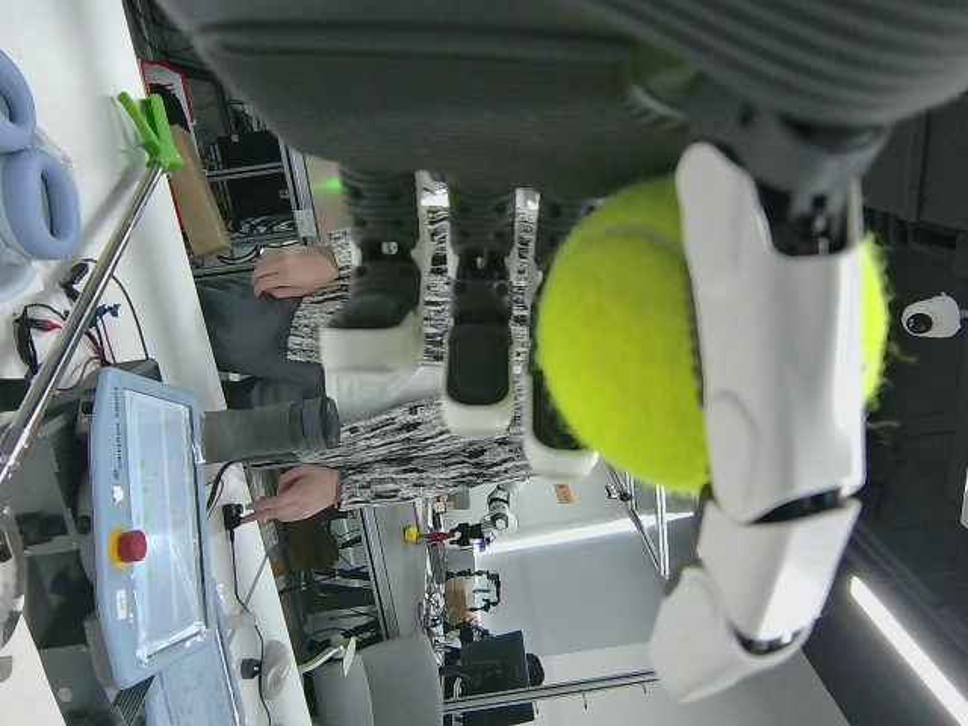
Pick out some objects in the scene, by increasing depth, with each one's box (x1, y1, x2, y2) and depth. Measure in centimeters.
1. green-tipped metal rod: [0, 163, 165, 507], 55.6 cm
2. blue foam ring: [0, 50, 36, 153], 60.6 cm
3. blue foam ring: [0, 148, 80, 260], 62.3 cm
4. dark gray cylinder: [203, 398, 340, 463], 97.7 cm

